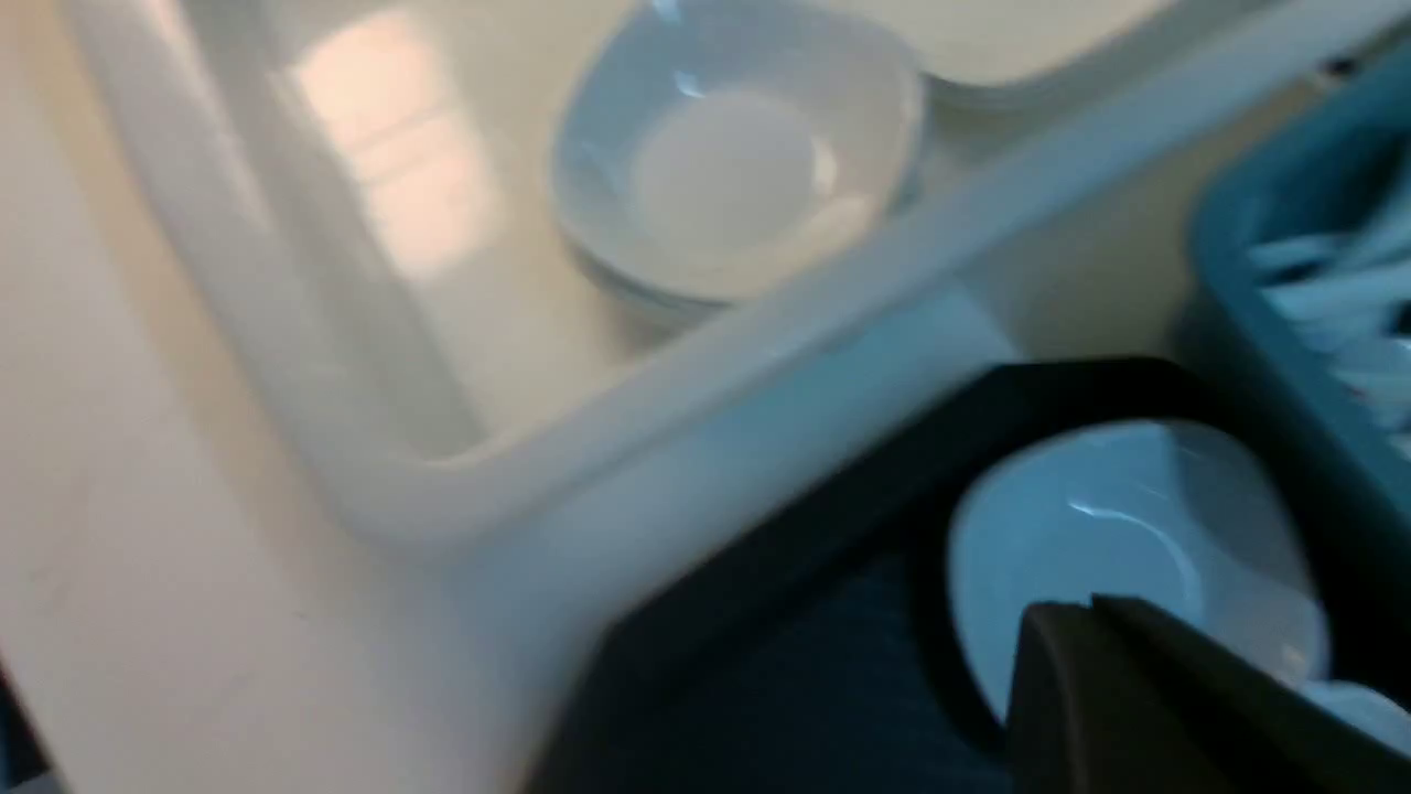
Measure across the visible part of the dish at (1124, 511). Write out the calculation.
Physical size ≈ 12.4 cm
Edges: (948, 586), (1298, 544)
Size in pixels = √((1298 - 948)² + (586 - 544)²) = 353 px
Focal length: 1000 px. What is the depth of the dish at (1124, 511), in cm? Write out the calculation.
Depth = focal length · physical size / size in pixels = 1000 · 12.4 / 353 = 35.1 cm
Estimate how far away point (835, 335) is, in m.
0.27
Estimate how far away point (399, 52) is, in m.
0.44
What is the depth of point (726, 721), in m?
0.37
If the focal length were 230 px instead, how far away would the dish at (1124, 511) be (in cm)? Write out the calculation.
Depth = focal length · physical size / size in pixels = 230 · 12.4 / 353 = 8.1 cm
